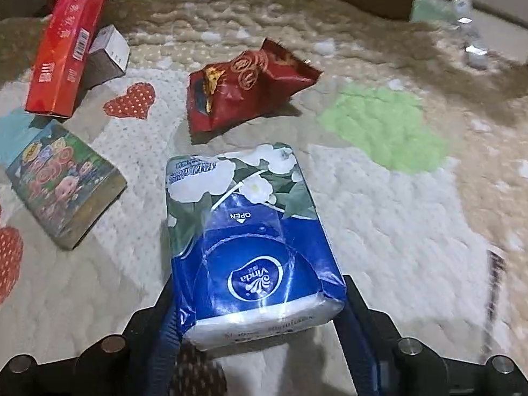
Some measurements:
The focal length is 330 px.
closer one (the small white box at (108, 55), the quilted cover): the quilted cover
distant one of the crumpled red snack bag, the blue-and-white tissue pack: the crumpled red snack bag
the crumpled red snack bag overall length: 3 inches
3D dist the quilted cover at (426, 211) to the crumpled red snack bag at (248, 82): 5 inches
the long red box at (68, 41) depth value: 8 inches
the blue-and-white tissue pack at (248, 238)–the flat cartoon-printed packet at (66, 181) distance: 5 inches
